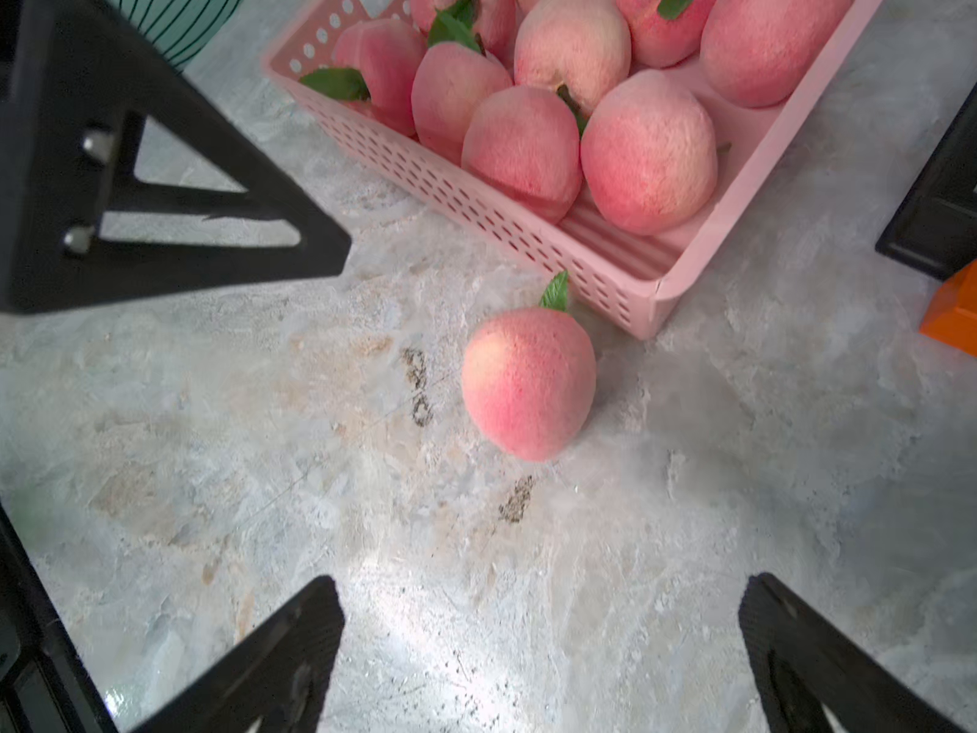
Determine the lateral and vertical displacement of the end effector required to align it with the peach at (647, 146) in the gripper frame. 5.9 cm right; 8.6 cm up
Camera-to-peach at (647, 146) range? 21.5 cm
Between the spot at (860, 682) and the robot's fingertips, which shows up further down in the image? the spot at (860, 682)
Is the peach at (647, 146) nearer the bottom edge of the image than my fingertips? no
